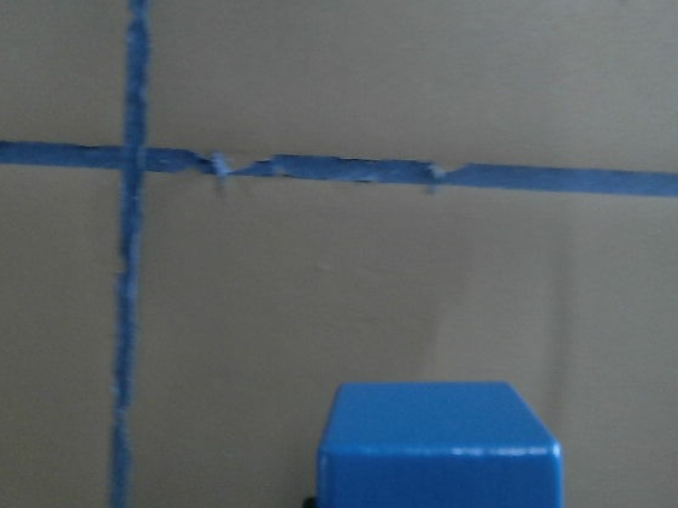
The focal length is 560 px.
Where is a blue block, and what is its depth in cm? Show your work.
Pixel: (408, 450)
Edge pixels: (319, 450), (560, 450)
Span in pixels = 560 - 319 = 241 px
Physical span: about 5.7 cm
Distance from the camera = focal length * physical span / span in pixels = 560 * 5.7 / 241 = 13.2 cm
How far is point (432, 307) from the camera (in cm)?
23.2
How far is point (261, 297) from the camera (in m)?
0.234
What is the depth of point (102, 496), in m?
0.234
